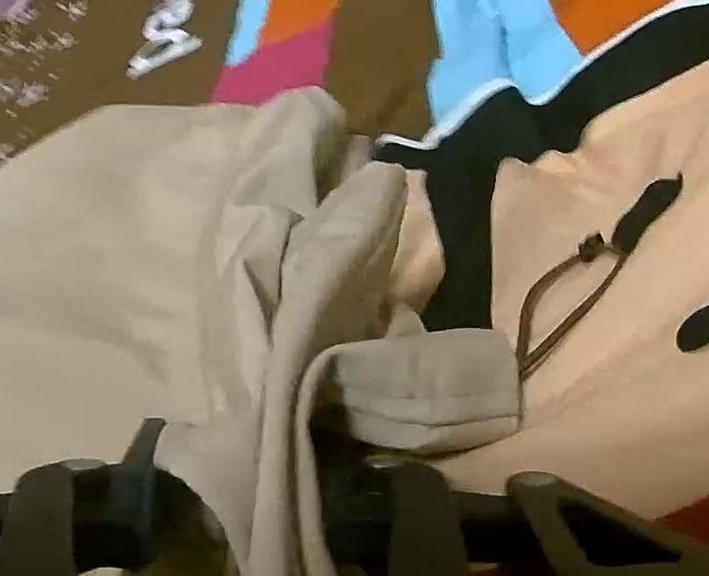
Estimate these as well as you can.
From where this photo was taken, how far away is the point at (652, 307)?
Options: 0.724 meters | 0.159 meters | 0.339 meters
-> 0.159 meters
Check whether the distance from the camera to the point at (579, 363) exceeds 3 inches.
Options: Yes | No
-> Yes
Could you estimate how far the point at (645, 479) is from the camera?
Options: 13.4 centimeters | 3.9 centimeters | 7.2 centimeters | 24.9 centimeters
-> 13.4 centimeters
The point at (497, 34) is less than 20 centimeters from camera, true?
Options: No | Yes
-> No
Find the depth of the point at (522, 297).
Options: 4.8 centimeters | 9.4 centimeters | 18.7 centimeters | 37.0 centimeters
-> 18.7 centimeters
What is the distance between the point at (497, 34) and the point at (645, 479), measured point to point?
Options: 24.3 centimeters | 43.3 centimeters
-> 24.3 centimeters
